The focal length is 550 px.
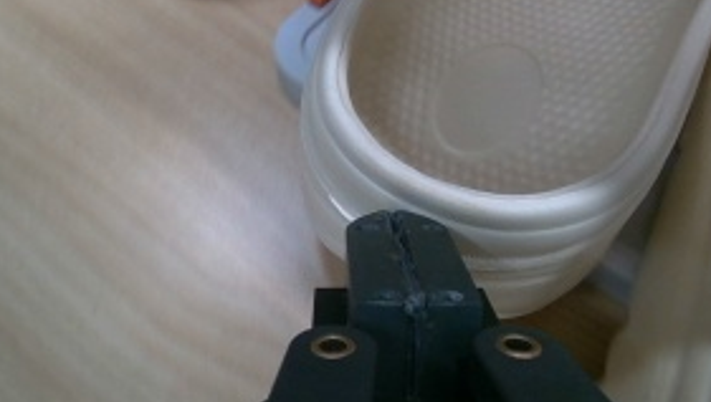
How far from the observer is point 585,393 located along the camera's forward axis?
64 mm

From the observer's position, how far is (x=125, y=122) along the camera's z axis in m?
0.189

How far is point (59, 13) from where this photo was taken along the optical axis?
0.219 m

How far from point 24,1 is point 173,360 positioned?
169 mm

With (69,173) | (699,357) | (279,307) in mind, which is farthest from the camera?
(69,173)

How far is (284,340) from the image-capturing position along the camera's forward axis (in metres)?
0.149

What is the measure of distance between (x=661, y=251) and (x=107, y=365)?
0.157 metres

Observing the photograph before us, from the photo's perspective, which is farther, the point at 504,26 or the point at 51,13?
the point at 51,13

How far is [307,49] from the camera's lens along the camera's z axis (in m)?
0.191

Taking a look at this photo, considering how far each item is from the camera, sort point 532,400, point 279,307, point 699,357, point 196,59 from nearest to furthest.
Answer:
point 532,400
point 699,357
point 279,307
point 196,59

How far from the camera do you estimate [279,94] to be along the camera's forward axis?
0.638ft

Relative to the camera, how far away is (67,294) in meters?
0.157

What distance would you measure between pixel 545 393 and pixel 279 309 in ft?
0.329

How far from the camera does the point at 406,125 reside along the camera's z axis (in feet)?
0.479

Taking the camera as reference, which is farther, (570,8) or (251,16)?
(251,16)

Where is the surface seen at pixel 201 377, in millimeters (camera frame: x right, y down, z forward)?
(-41, 48, 144)

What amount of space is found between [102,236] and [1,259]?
3.1 cm

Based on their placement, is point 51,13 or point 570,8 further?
point 51,13

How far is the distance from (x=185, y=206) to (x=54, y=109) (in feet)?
0.218

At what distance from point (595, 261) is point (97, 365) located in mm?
137

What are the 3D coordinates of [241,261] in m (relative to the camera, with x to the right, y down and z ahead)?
(-0.034, 0.018, 0.161)

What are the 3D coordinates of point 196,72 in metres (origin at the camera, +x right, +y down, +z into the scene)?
(-0.058, -0.047, 0.201)

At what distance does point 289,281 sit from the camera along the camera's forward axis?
0.158 meters
